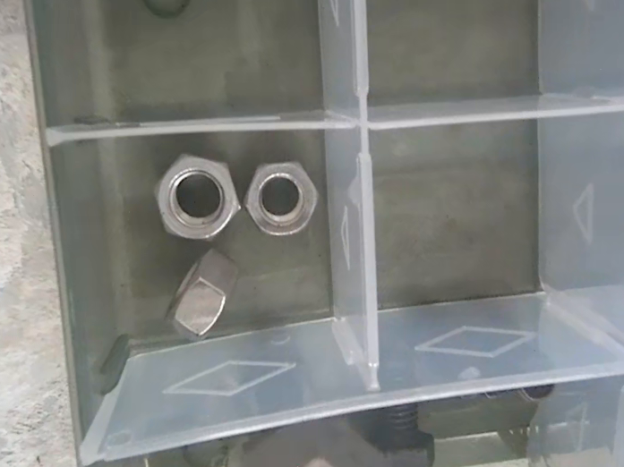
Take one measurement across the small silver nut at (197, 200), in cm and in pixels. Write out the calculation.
Actual span ≈ 2.5 cm
Opposite edges: (182, 156), (210, 238)
Apparent span = √((210 - 182)² + (238 - 156)²) = 87 px
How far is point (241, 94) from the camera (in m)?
0.192
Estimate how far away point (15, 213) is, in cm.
19.1
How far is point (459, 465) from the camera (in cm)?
21.8
